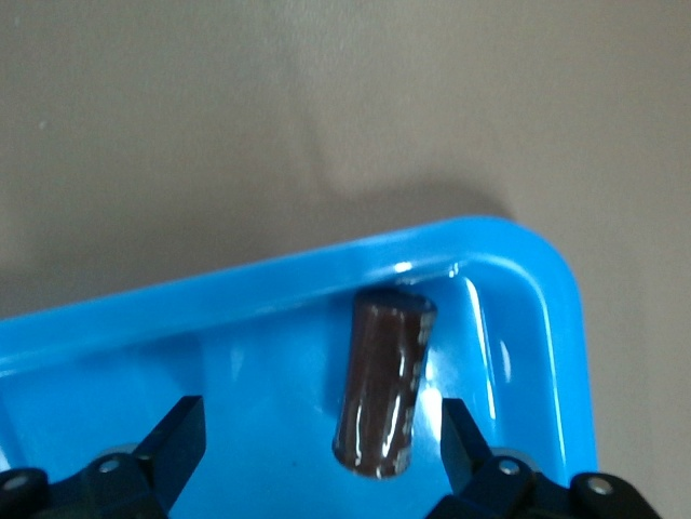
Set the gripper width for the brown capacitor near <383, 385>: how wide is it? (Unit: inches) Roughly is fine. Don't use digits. One inch
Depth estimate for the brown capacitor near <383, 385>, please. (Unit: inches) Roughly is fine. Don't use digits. Five inches
